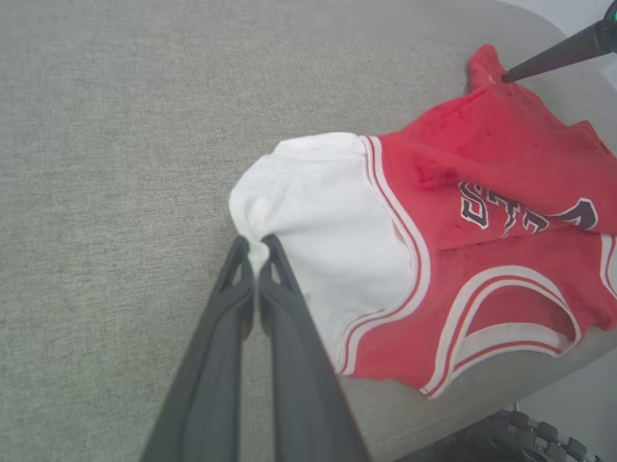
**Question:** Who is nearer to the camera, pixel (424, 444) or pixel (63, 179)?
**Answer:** Pixel (63, 179).

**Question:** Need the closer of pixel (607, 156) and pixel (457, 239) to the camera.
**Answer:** Pixel (457, 239).

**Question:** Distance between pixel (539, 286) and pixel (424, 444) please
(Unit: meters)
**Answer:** 0.154 m.

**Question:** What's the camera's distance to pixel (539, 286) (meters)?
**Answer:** 0.273 m.

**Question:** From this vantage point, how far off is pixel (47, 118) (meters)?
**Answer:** 0.178 m.

